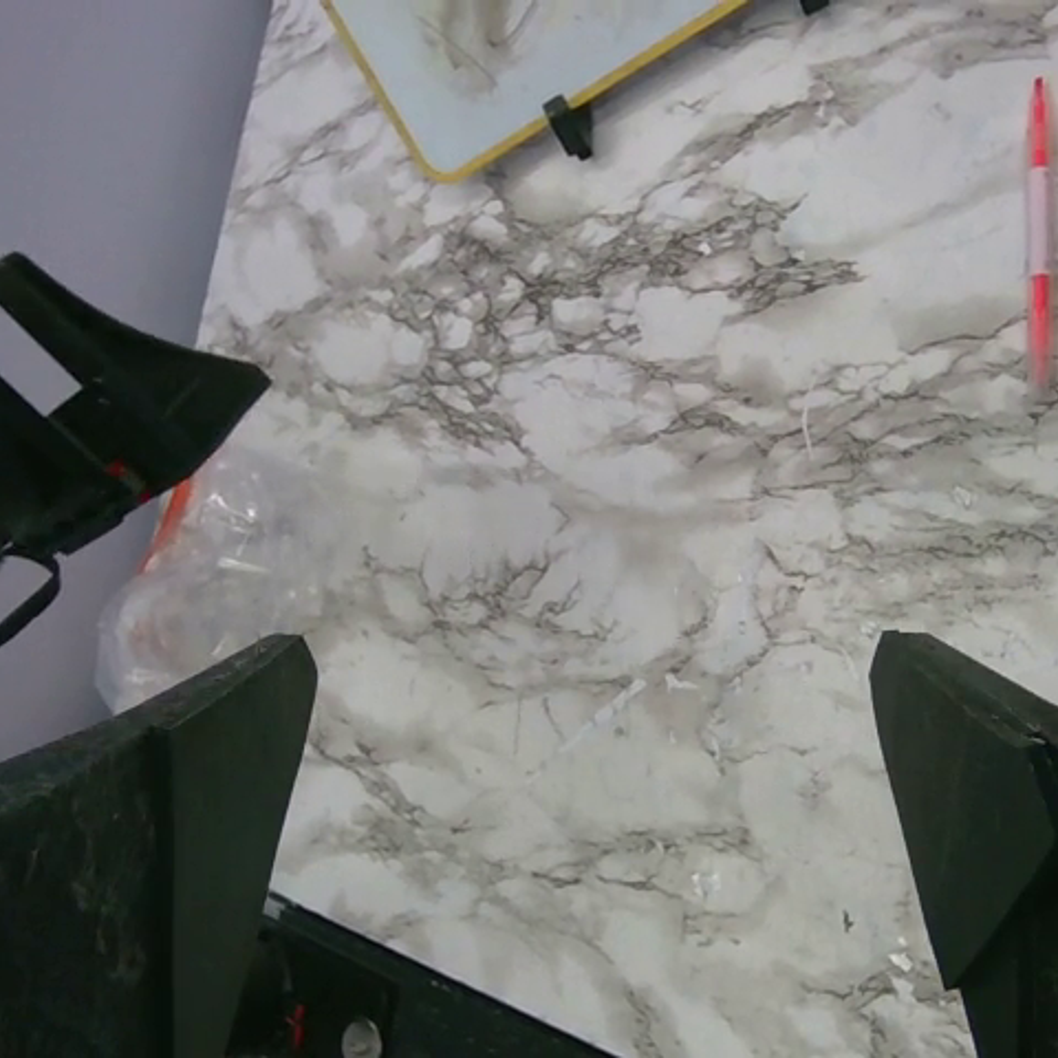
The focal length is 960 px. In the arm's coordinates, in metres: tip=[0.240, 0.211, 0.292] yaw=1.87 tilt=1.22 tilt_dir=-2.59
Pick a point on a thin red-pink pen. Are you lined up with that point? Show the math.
Thin red-pink pen: at (1037, 122)
Going straight down, the gripper lands at: (1012, 738)
Offset right in the image ~ 0.042 m
Offset up in the image ~ 0.255 m
Image right, in the arm's axes = (cos(yaw), sin(yaw)) = (cos(1.87), sin(1.87)) = (-0.295, 0.956)
Image up, in the arm's axes = (-sin(yaw), cos(yaw)) = (-0.956, -0.295)
Move = offset right * image right + offset up * image up = 0.042 * (-0.295, 0.956) + 0.255 * (-0.956, -0.295) = (-0.256, -0.035) m
Goal = tip + move = (0.240, 0.211) + (-0.256, -0.035) = (-0.016, 0.176) m
Length of the move = sqrt((-0.256)**2 + (-0.035)**2) = 0.258 m
Lined up (within 0.02 m)? 0.258 >= 0.02, so no
